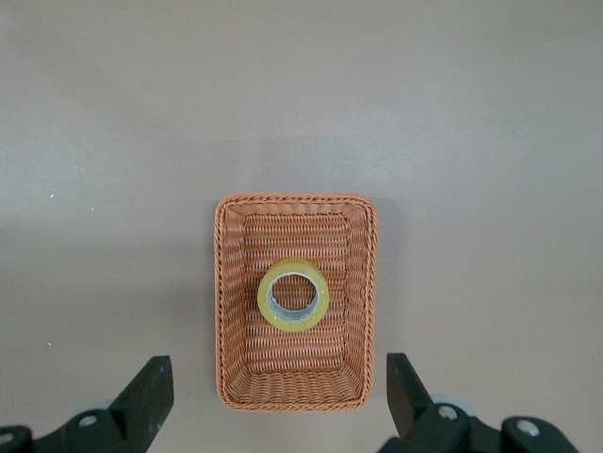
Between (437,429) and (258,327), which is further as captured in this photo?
(258,327)

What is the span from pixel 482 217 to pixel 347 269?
24.3 centimetres

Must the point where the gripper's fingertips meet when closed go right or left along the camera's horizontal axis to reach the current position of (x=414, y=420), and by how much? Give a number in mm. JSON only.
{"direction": "right", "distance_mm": 45}

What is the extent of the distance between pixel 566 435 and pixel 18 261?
0.994 m

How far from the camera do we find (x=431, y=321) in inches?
24.47

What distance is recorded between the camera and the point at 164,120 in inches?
23.32

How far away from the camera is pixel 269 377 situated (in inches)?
24.47

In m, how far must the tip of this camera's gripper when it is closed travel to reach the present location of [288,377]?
0.498

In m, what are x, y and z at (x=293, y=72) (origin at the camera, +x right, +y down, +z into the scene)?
(-0.017, -0.251, 0.587)

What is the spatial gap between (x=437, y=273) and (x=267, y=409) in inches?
13.97

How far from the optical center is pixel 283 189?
23.78 inches

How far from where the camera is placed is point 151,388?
12.9 centimetres

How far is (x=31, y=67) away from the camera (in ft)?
1.918

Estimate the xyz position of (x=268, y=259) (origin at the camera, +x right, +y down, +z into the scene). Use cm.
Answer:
(-6.0, 5.2, 61.0)

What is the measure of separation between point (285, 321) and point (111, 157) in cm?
39.1

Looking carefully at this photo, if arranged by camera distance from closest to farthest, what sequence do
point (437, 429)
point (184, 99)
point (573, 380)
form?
point (437, 429) < point (184, 99) < point (573, 380)

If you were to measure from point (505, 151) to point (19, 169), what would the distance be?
2.637 ft

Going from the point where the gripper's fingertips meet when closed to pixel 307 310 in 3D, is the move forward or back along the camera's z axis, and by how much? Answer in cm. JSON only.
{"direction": "forward", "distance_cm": 43.2}

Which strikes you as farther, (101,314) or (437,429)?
(101,314)

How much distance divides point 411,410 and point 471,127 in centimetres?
58.2

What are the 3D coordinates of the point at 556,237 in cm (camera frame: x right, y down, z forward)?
(42.6, 1.6, 60.9)

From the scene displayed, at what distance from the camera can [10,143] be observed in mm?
593

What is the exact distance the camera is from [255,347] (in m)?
0.624

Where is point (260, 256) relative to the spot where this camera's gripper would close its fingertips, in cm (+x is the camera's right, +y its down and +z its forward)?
(-6.1, -1.3, 44.6)

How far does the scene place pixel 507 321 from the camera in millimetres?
621

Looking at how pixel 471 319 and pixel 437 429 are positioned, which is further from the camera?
pixel 471 319

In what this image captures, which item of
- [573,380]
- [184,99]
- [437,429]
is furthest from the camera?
[573,380]
